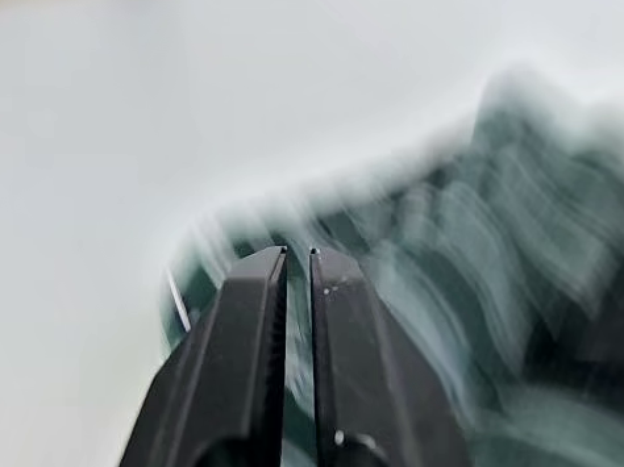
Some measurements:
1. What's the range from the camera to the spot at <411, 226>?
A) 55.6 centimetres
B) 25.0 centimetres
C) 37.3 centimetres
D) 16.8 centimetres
D
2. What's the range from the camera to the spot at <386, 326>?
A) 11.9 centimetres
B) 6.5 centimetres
B
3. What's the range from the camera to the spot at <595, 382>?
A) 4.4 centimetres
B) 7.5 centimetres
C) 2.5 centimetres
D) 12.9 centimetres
D
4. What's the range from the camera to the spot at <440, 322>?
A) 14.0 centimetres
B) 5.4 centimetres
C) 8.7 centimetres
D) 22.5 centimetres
A
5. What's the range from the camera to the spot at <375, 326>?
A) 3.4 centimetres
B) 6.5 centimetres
B
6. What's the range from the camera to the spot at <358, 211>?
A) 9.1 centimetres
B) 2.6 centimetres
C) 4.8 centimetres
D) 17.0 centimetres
D
